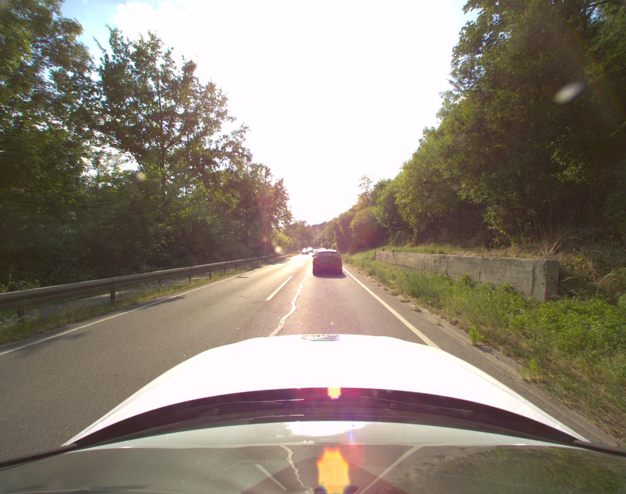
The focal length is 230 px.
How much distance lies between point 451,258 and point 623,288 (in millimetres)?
4446

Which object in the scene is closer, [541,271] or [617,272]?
[617,272]

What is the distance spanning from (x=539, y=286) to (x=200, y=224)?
20.0 meters

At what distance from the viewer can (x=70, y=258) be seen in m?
9.50

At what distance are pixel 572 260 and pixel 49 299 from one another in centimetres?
1133

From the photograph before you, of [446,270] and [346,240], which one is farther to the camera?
[346,240]

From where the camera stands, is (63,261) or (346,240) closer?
(63,261)

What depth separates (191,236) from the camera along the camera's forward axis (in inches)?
653

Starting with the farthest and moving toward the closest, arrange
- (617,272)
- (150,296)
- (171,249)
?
(171,249), (150,296), (617,272)

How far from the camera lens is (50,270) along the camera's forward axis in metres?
8.33

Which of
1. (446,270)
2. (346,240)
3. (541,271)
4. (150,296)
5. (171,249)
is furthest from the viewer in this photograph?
(346,240)

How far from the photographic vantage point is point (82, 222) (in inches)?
379

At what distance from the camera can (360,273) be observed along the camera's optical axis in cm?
1408

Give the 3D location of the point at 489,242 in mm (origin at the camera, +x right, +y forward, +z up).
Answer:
(6868, 9336, 139)

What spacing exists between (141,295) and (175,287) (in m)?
1.68

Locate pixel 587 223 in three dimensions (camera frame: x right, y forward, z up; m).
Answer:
(6.49, 5.62, 0.53)

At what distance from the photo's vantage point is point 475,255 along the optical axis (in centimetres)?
770

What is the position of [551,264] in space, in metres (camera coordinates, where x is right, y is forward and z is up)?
(5.27, 5.28, -0.43)

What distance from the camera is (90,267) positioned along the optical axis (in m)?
9.79

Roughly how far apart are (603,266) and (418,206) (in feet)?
36.6

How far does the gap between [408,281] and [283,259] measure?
27.9 m

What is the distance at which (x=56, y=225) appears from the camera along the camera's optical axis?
8.16 meters

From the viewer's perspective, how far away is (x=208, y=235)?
64.1ft
